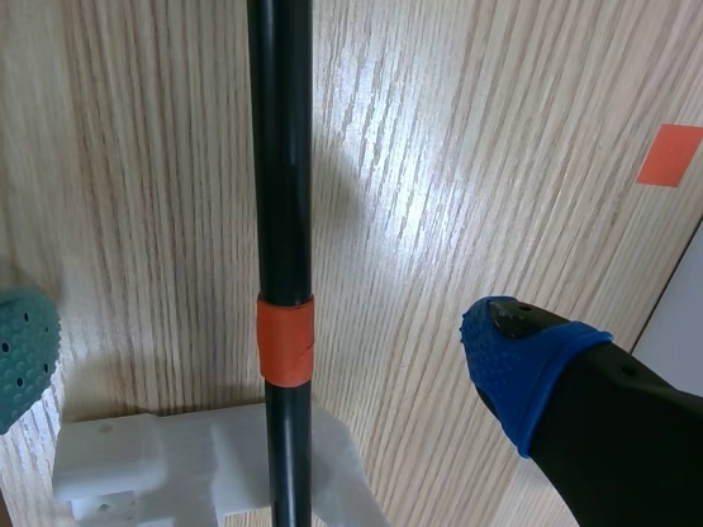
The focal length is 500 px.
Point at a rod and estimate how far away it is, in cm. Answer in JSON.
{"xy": [279, 158], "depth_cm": 8.4}
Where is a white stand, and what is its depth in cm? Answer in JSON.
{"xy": [132, 484], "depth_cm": 12.5}
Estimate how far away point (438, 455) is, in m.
0.203
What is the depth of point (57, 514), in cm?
15.8
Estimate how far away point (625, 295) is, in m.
0.185
